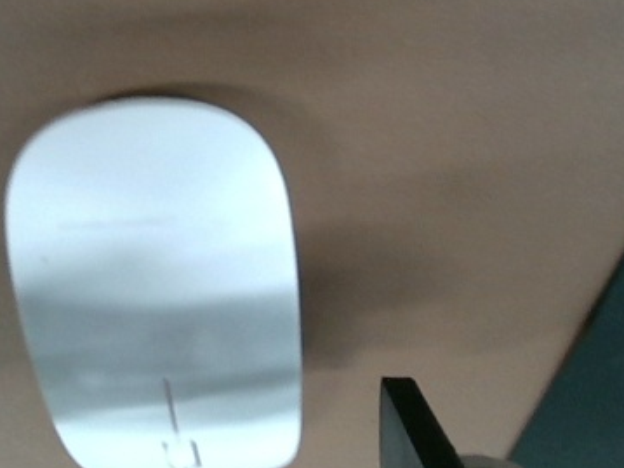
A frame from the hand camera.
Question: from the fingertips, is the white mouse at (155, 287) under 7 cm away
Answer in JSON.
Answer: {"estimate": true}

